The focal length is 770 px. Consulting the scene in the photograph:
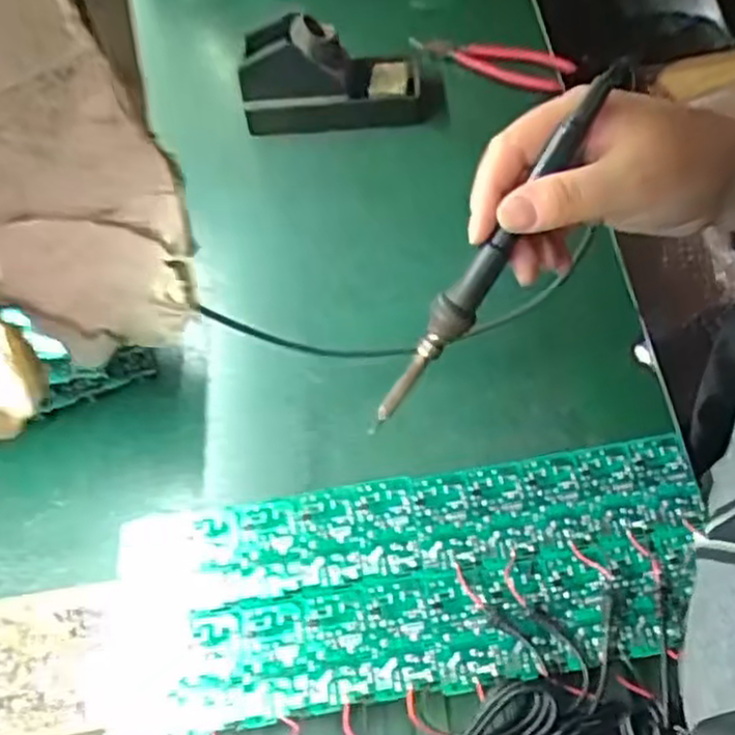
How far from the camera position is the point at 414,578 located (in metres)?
0.41

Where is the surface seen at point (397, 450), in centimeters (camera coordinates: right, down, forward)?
(2.1, 5.4, 49.6)

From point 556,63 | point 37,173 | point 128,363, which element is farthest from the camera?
point 556,63

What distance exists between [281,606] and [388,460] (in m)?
0.12

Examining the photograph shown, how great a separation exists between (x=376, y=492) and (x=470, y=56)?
1.512ft

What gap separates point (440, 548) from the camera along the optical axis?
422 millimetres

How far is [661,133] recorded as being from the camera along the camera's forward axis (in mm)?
350

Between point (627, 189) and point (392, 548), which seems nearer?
point (627, 189)

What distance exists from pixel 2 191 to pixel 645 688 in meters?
0.36

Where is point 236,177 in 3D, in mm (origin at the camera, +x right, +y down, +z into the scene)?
(-108, -162, 717)

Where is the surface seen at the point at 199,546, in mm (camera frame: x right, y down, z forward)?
(-92, 103, 446)

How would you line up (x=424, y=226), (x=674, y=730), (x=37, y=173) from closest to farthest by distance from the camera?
(x=37, y=173) < (x=674, y=730) < (x=424, y=226)

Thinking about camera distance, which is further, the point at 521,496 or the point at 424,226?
the point at 424,226

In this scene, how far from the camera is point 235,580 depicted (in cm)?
43.0

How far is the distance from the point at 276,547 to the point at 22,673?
0.457ft

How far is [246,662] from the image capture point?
0.40 metres

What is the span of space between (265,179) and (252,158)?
0.068 ft

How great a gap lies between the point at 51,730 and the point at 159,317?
0.34 metres

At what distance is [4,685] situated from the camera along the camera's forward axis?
41.3cm

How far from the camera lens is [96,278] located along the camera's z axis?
5.30 inches

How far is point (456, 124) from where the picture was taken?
2.306 ft

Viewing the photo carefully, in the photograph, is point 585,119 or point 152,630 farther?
point 152,630

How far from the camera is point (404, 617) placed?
401mm
